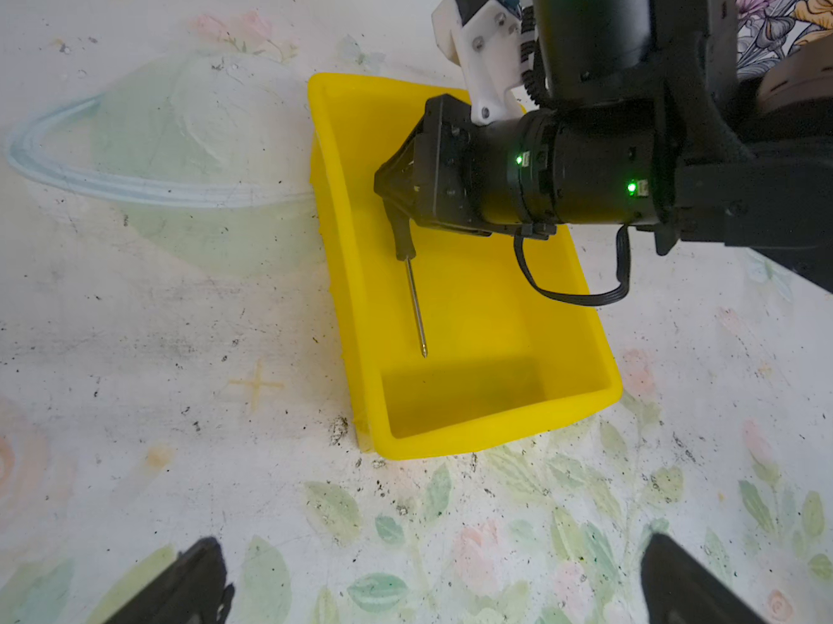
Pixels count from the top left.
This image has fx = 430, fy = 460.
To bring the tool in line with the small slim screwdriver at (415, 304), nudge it left.
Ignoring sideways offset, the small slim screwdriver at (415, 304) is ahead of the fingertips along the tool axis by 0.24 m.
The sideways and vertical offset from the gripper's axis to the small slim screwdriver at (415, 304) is 0.01 m left and 0.05 m down.
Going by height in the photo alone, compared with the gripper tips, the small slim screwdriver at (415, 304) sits higher.
